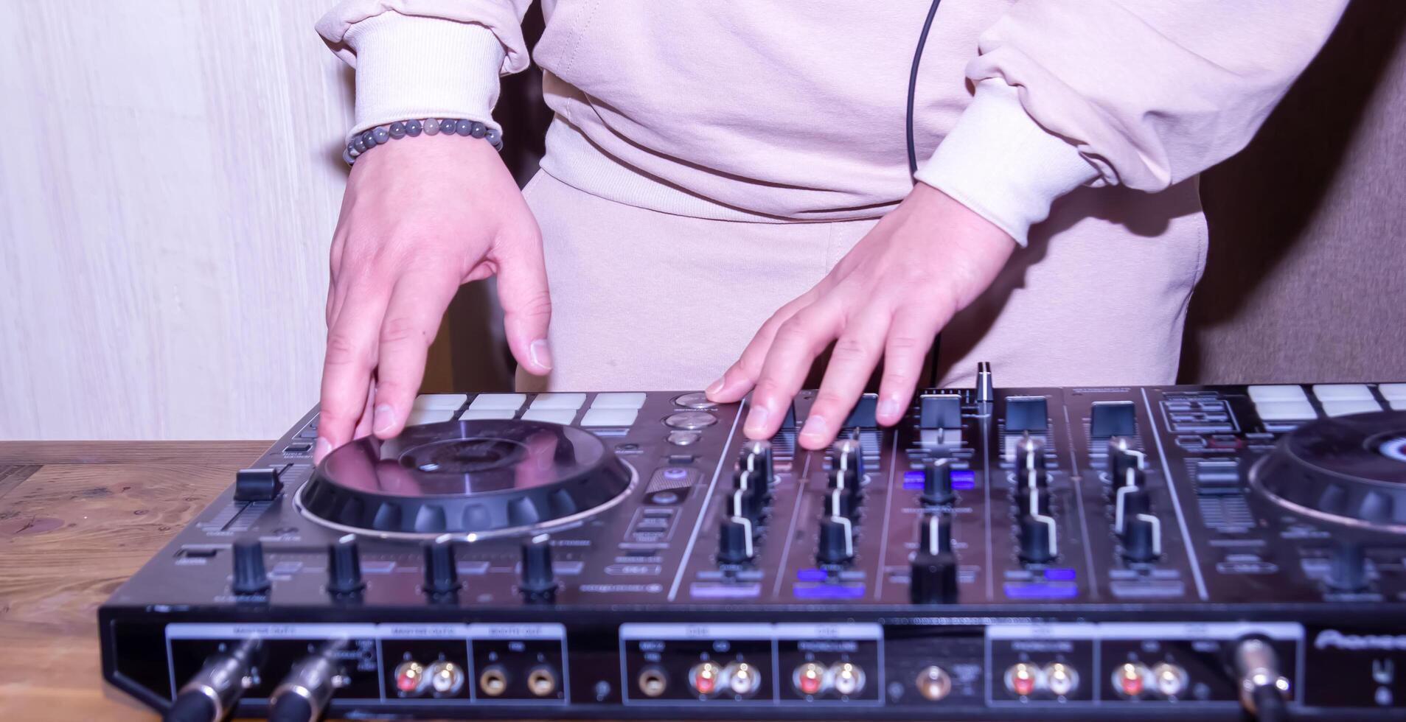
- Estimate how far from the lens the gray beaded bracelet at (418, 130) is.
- That's 108.6 centimetres.
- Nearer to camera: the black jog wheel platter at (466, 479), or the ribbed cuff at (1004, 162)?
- Looks like the black jog wheel platter.
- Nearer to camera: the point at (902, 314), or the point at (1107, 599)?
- The point at (1107, 599) is in front.
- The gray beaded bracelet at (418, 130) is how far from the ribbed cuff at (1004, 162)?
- Straight line: 32.0 centimetres.
